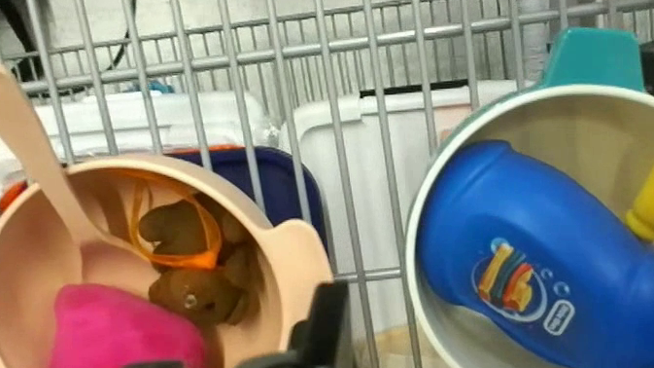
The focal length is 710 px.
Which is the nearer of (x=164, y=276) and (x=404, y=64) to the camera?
(x=164, y=276)

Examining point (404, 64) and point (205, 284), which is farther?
point (404, 64)

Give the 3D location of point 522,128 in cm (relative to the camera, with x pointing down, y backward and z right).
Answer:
(-2.1, -26.1, 7.3)

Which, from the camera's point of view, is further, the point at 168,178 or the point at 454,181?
the point at 168,178

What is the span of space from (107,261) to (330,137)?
1.390 feet

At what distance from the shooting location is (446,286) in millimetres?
265

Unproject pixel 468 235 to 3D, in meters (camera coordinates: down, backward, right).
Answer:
(0.018, -0.247, 0.050)

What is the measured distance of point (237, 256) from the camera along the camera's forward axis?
290 mm

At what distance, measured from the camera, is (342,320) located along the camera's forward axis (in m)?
0.134

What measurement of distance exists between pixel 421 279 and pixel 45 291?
15.9 cm

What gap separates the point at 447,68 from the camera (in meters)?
0.938

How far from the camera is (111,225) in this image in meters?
0.301

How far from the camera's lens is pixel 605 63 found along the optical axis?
0.777ft

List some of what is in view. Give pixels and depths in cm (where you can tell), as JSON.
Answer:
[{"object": "magenta toy", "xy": [115, 349]}, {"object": "blue bottle", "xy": [557, 272], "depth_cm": 23.3}, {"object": "brown doll", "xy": [196, 296], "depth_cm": 28.8}]

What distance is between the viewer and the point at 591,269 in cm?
23.0

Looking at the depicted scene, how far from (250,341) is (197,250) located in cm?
4.6

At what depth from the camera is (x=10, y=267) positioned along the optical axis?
0.297 meters
